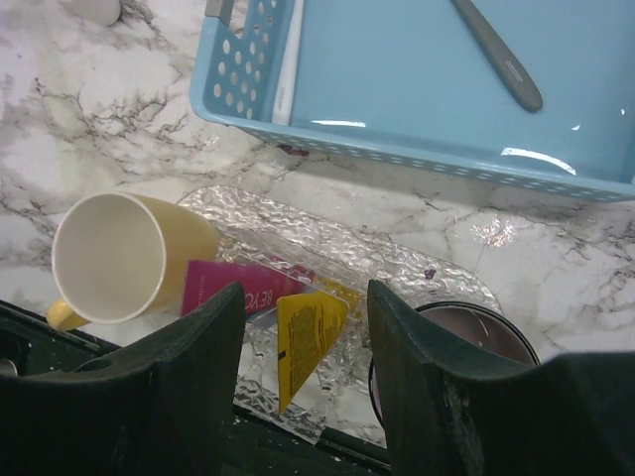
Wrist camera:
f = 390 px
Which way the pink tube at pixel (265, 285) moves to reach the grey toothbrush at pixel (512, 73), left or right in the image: right.
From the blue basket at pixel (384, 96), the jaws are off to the left as seen in the photo.
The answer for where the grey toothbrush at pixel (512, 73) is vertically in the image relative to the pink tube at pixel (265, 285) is up.
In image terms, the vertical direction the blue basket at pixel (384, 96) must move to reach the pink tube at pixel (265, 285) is down.
